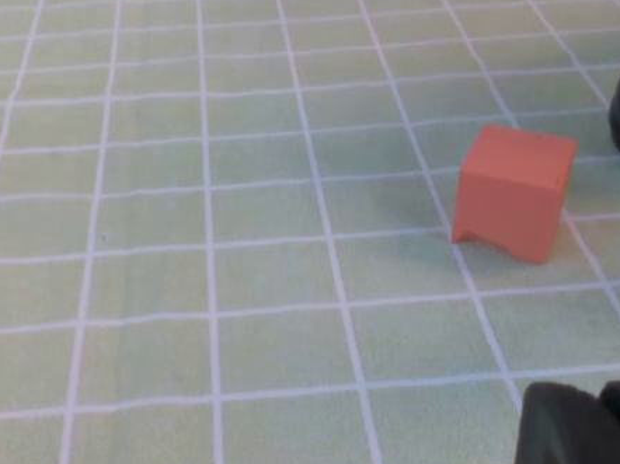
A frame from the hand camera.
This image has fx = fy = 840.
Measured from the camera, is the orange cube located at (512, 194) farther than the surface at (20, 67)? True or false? false
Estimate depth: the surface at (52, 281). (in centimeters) 32.1 centimeters
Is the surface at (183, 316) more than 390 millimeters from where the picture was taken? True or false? false
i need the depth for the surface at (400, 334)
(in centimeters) 29.8 centimeters
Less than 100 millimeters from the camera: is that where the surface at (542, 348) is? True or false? false
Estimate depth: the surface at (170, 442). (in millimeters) 262 millimeters
